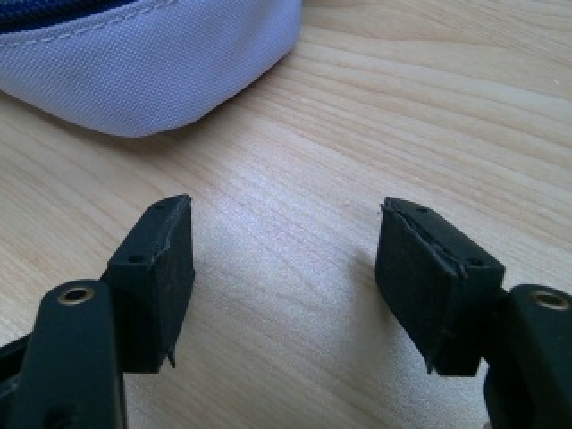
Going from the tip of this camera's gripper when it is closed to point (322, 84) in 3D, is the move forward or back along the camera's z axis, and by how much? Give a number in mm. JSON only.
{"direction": "forward", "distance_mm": 33}

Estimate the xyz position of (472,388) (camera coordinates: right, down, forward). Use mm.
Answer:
(45, 42, 97)

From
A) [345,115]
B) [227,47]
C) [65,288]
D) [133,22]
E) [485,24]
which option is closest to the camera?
[65,288]

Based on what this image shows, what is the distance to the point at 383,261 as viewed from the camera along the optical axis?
95mm

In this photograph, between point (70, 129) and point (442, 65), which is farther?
point (442, 65)

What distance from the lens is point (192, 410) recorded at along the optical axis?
8.9 cm

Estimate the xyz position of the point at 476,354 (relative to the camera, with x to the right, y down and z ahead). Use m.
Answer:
(0.034, 0.025, 0.072)

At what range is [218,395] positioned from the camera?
0.091 m

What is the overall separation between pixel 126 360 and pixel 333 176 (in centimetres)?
8.2

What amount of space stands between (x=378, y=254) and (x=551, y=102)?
9.9 centimetres

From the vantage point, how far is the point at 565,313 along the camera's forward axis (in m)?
0.064

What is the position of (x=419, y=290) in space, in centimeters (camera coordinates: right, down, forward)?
(2.5, 1.5, 7.7)

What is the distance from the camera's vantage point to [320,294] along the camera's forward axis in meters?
0.106

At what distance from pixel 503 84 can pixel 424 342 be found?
0.391ft

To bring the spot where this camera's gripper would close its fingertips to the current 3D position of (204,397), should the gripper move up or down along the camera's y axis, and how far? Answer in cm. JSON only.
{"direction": "down", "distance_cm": 3.7}

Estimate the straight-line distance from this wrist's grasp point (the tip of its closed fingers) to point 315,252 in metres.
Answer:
0.010

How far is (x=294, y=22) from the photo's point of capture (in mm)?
138

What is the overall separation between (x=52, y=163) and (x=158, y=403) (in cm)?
8.2

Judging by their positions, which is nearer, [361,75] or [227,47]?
[227,47]

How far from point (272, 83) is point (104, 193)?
0.237ft

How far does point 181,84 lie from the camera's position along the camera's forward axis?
100mm

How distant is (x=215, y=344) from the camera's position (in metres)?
0.097

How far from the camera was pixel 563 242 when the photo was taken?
120mm

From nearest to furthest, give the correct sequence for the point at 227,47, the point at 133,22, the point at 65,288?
1. the point at 65,288
2. the point at 133,22
3. the point at 227,47

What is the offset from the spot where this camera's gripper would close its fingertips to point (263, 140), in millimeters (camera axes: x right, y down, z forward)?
(-7, -31, 18)

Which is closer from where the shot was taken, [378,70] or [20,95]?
[20,95]

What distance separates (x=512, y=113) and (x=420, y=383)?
10.3 centimetres
